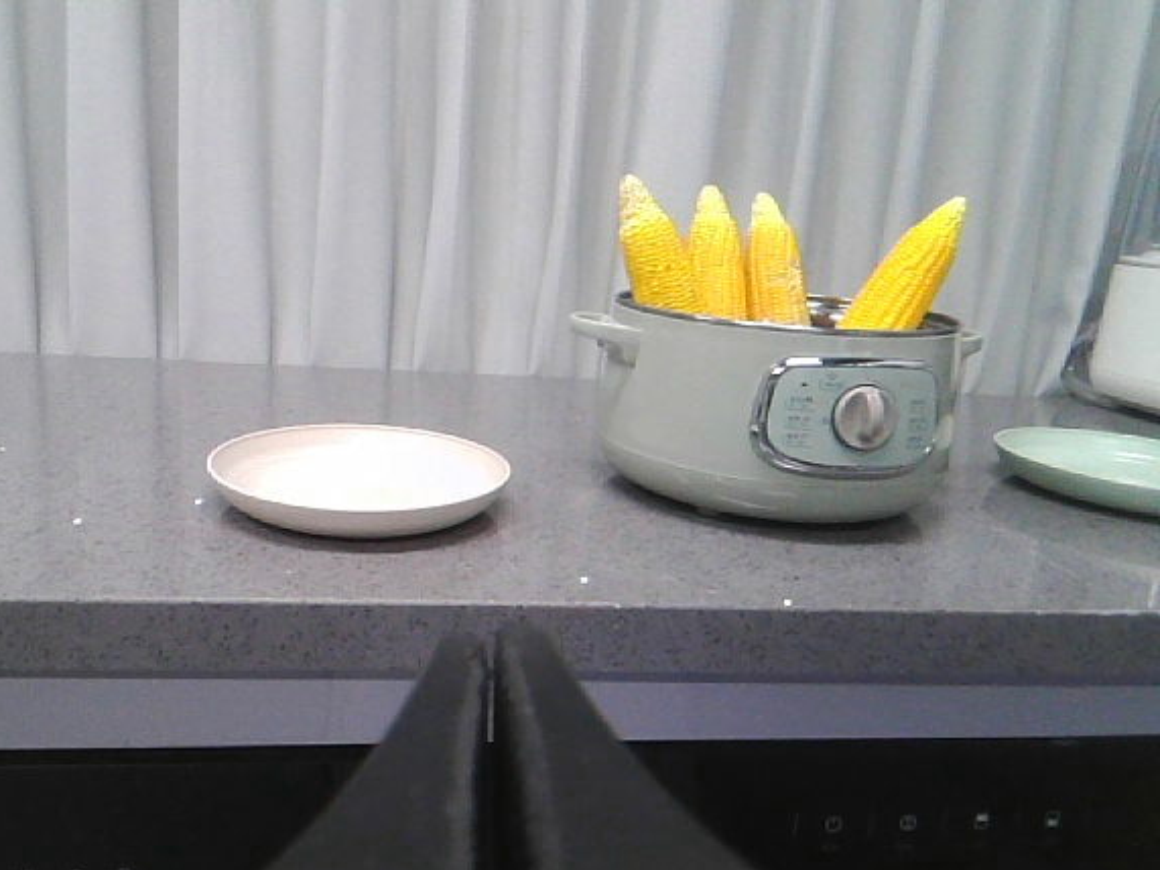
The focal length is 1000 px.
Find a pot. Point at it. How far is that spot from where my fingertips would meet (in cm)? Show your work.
Where the fingertips would meet: pixel (490, 698), depth ≈ 12.0 cm
Pot: pixel (815, 421), depth ≈ 61.4 cm
Forward = object depth − fingertip depth = 61.4 − 12.0 = 49.4 cm
Right of the fingertips ≈ 19.8 cm
Down from the fingertips ≈ -4.5 cm
Straight-line distance = √(forward² + right² + down²) = √(49.4² + 19.8² + (-4.5)²) = 53.4 cm
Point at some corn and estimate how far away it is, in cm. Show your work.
Pixel: (896, 299)
Opposite edges: (888, 252), (939, 288)
Size in pixels = √((939 − 888)² + (288 − 252)²) = 62 px
Physical size ≈ 4.4 cm
Distance from the camera = focal length × physical size / size in pixels = 1000 × 4.4 / 62 = 71.0 cm
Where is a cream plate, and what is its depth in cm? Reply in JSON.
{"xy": [321, 478], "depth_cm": 68.3}
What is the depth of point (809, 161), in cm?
109.8
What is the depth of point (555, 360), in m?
1.137
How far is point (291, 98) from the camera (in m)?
1.055
